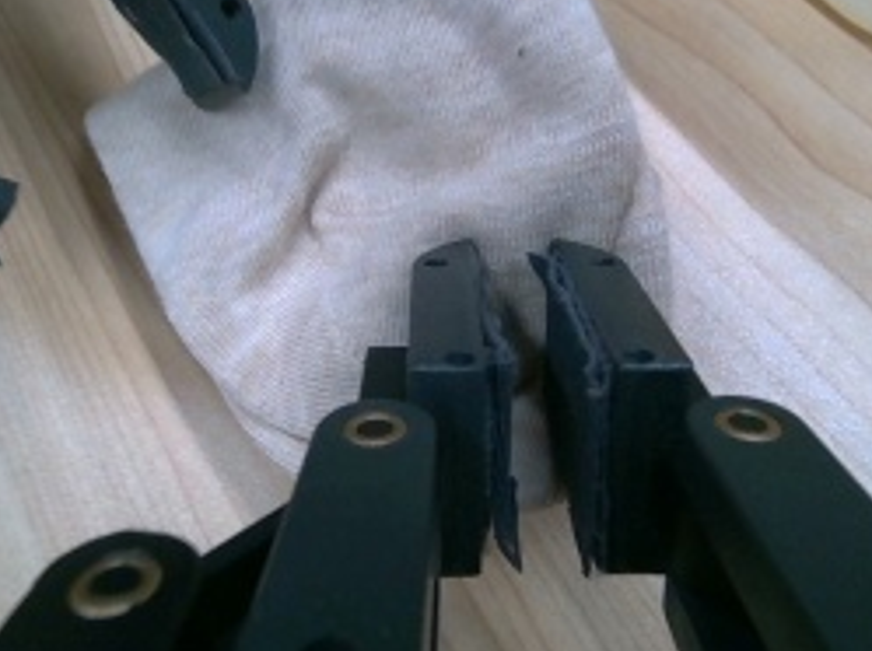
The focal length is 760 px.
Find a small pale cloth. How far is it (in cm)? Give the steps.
Position in the image: (428, 127)
Edges: (152, 271), (611, 55)
Apparent size = √((611 − 152)² + (271 − 55)²) = 507 px
True size ≈ 6.6 cm
Distance from the camera = focal length × true size / apparent size = 760 × 6.6 / 507 = 9.9 cm
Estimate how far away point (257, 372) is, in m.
0.095
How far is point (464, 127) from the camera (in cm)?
9.6
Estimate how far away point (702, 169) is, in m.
0.140
